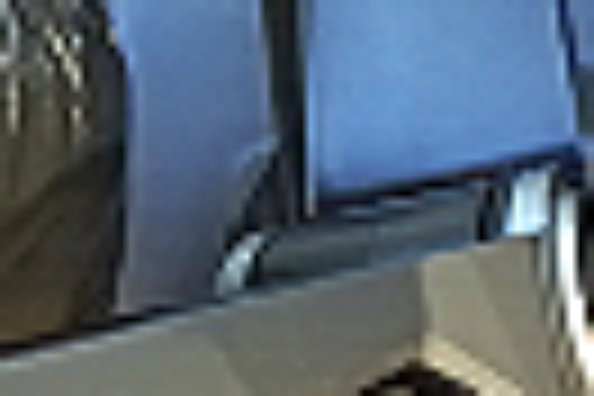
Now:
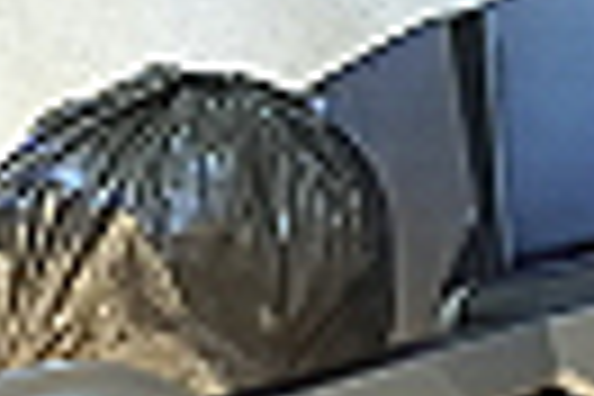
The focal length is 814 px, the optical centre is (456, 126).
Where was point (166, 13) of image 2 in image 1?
out of view
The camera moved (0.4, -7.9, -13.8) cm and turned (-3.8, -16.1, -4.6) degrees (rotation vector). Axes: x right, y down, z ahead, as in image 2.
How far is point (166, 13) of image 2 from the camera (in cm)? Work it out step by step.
Match in image 1: out of view, so can't triangulate
Estimated depth ~ 139.3 cm
